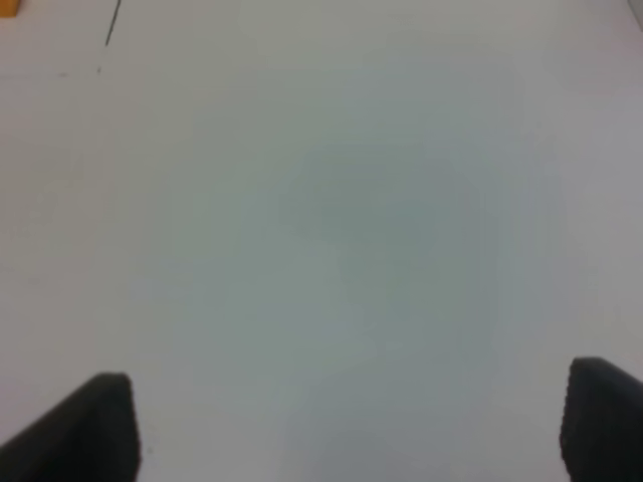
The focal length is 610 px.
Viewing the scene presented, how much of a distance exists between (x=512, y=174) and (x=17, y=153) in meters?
0.36

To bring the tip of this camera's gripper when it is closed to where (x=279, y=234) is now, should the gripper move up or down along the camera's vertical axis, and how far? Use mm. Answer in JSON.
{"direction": "up", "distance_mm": 35}

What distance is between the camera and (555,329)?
376mm

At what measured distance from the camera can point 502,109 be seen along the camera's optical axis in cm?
48.5

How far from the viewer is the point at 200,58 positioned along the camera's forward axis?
51.6 cm

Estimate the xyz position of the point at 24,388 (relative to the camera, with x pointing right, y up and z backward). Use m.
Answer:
(-0.168, -0.082, -0.346)

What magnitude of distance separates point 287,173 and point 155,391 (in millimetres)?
180

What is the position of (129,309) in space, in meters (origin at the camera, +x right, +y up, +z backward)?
(-0.119, -0.042, -0.377)

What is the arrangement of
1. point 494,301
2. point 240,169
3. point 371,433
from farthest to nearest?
1. point 240,169
2. point 494,301
3. point 371,433

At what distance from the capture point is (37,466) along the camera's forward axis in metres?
0.09

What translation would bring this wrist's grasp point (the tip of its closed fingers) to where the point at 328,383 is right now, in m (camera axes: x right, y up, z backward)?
(0.000, -0.052, -0.234)

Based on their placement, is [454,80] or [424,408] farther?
[454,80]

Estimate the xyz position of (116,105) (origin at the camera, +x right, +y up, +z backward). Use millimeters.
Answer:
(-162, 106, -480)

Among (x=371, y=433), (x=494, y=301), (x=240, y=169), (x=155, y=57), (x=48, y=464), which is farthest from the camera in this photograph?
(x=155, y=57)

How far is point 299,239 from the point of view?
0.41 m

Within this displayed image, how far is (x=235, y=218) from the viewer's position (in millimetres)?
421

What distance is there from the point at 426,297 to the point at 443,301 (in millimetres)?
11

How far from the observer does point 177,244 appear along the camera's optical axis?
1.334ft

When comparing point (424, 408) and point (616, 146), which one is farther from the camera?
point (616, 146)

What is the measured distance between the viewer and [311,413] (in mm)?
343

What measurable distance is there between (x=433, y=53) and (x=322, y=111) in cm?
11.9

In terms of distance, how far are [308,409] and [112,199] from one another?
203 mm

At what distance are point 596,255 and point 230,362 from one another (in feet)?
0.81

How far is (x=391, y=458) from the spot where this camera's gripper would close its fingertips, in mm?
230

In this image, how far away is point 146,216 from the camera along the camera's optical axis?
1.376 feet

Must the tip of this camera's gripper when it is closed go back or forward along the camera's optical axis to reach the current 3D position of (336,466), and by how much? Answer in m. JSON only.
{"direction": "forward", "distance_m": 0.207}

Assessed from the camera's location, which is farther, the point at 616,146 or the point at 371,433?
the point at 616,146
